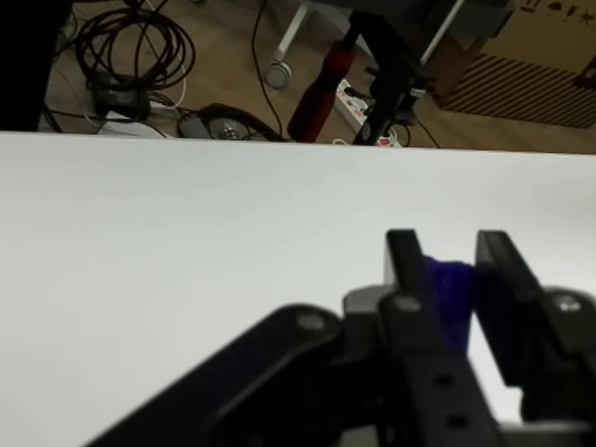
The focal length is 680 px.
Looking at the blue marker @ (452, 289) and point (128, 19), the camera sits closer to the blue marker @ (452, 289).
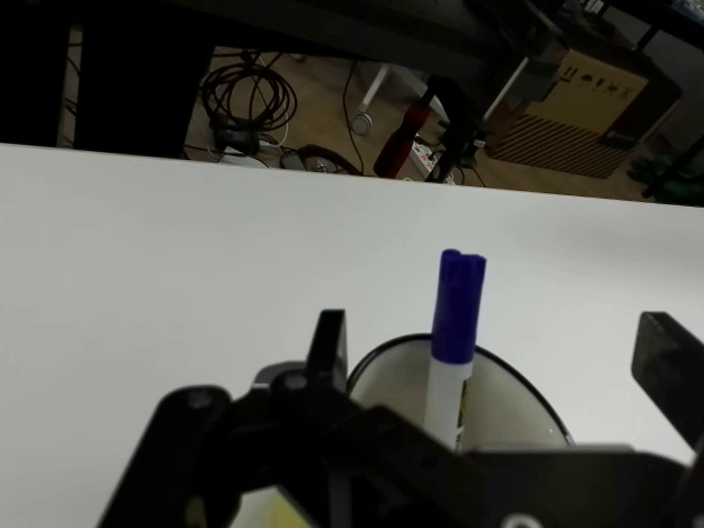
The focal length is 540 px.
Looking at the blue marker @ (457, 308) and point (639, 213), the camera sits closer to the blue marker @ (457, 308).
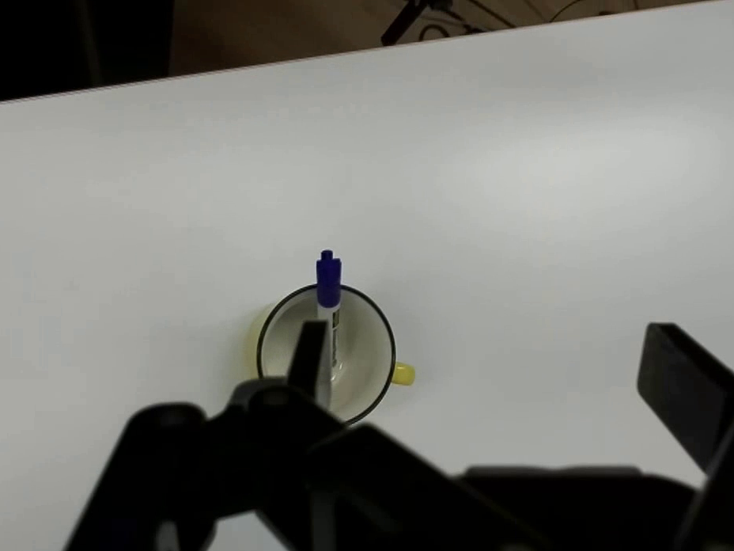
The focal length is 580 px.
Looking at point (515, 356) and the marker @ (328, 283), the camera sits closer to the marker @ (328, 283).
